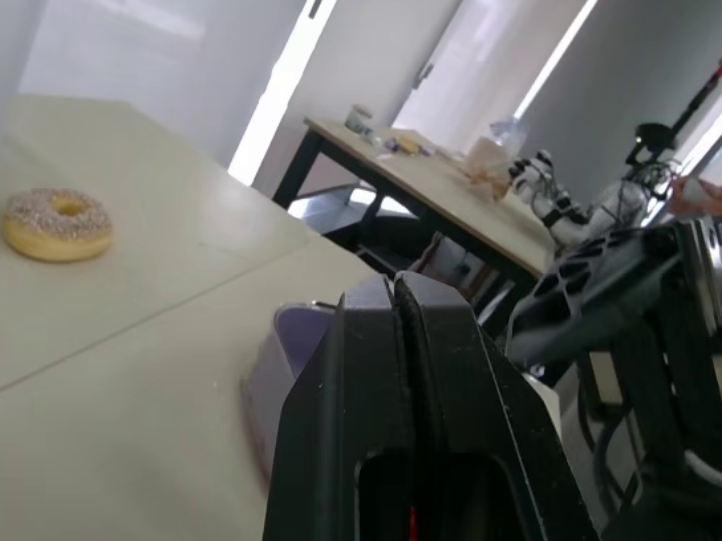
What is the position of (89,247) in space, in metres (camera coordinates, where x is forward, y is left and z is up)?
(0.426, 0.226, 0.019)

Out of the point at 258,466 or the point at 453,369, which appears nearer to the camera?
the point at 453,369

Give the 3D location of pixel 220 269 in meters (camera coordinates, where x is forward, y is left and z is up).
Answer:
(0.527, 0.142, 0.001)

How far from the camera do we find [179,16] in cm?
92.7

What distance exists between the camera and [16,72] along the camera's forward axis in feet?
1.016

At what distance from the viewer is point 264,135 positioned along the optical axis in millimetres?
1403

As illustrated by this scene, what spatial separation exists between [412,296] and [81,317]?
368 millimetres

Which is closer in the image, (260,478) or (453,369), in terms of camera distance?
(453,369)

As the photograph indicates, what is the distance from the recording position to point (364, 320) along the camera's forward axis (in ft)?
0.244

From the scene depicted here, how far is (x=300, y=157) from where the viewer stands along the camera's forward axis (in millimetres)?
1390

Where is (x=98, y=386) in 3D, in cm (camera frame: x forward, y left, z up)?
(33.6, 17.1, -7.6)

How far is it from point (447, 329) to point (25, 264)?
41.9 centimetres

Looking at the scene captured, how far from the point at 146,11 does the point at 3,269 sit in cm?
65.9

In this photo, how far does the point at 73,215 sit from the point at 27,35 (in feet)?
0.550

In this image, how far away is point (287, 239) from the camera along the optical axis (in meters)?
0.681

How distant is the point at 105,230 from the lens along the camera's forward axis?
17.39 inches

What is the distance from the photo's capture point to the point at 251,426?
361 millimetres

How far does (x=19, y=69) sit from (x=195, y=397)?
0.243 meters

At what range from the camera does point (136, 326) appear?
1.306 ft

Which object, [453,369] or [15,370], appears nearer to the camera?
[453,369]
